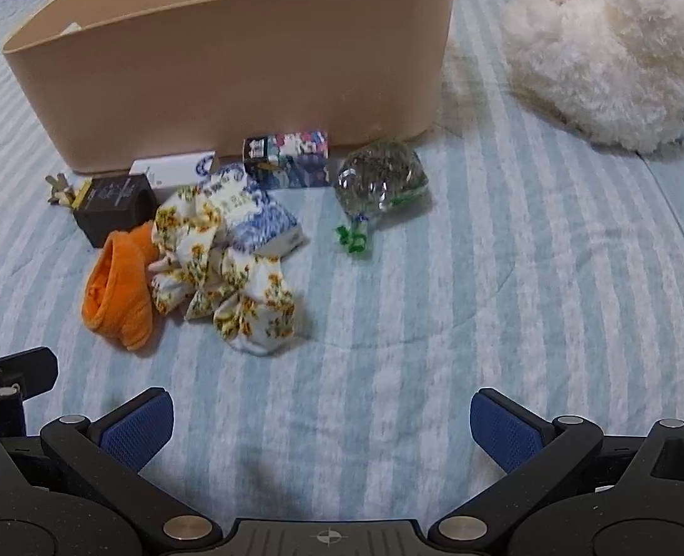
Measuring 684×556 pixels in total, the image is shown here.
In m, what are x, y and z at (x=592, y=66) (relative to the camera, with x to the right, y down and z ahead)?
(0.176, -0.148, 0.269)

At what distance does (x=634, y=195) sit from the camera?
0.27m

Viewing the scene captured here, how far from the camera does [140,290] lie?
0.21 m

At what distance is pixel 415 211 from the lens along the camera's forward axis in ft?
0.87

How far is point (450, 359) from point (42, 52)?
0.28m

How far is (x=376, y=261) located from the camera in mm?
246

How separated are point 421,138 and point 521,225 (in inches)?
3.72

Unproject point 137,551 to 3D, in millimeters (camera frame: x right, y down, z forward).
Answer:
(-27, 36, 49)

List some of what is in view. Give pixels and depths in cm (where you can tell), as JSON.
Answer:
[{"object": "clear packet", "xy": [381, 177]}, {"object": "striped blue blanket", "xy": [549, 282], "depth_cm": 23.4}, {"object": "black box", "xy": [116, 208], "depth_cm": 23.6}, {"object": "floral scrunchie", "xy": [229, 271], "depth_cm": 20.3}, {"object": "white plush toy", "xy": [606, 53], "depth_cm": 26.2}, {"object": "orange sock", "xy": [118, 293], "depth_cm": 20.4}]

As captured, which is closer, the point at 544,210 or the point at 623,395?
the point at 623,395

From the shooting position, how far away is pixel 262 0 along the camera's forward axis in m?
0.20

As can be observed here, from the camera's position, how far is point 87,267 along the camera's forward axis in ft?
0.82

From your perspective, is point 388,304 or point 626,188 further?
point 626,188

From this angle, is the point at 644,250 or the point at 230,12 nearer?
the point at 230,12

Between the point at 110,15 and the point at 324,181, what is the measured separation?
11.20 inches

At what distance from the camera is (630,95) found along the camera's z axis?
266 millimetres

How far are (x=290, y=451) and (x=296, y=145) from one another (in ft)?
0.57

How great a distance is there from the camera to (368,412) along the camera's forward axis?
20.5cm
